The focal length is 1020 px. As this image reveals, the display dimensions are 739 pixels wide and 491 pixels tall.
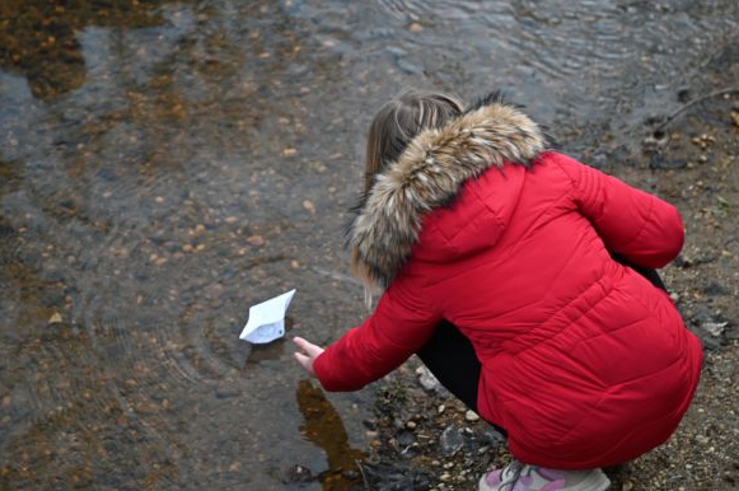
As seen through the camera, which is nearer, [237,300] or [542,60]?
[237,300]

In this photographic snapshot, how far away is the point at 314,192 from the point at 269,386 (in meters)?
0.99

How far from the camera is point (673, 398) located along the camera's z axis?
107 inches

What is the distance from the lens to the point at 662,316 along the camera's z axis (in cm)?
271

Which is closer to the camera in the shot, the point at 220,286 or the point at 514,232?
the point at 514,232

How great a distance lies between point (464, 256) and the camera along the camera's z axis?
2.63 meters

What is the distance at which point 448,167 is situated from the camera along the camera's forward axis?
2592mm

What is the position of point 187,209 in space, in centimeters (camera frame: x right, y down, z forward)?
(-76, -15, 422)

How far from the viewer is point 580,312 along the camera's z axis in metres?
2.63

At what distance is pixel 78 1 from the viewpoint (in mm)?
5195

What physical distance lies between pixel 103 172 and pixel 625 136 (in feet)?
7.52

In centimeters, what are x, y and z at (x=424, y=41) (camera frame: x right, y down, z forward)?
(27, -101, 504)

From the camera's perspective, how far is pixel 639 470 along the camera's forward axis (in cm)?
311

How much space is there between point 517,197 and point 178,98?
251cm

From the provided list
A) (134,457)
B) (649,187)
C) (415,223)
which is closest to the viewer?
(415,223)

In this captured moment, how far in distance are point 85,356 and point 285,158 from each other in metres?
1.28

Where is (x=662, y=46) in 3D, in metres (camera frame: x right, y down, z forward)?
(1.43, -0.98, 4.99)

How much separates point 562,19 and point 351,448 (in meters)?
2.71

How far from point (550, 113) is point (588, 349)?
2.23 m

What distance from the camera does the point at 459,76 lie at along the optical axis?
4.83 meters

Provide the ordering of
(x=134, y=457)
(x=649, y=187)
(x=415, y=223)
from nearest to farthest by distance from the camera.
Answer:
1. (x=415, y=223)
2. (x=134, y=457)
3. (x=649, y=187)

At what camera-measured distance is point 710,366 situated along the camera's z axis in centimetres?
346
